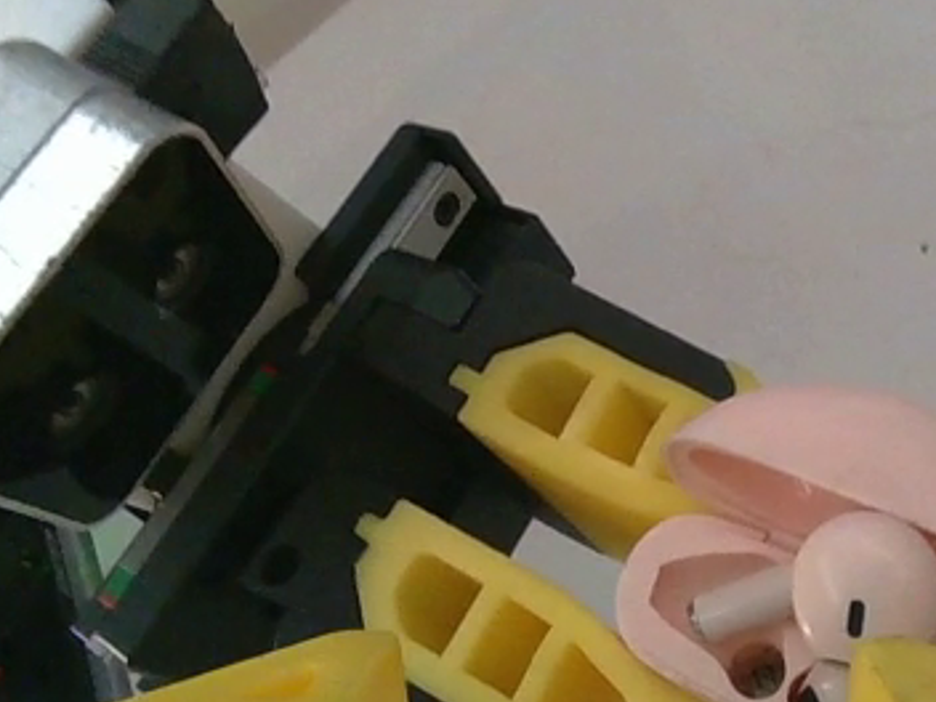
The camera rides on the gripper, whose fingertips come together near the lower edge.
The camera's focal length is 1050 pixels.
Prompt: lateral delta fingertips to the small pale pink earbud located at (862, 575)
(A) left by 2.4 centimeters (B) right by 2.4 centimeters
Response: B

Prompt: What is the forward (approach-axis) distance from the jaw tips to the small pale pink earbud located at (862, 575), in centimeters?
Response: 1.5 centimeters

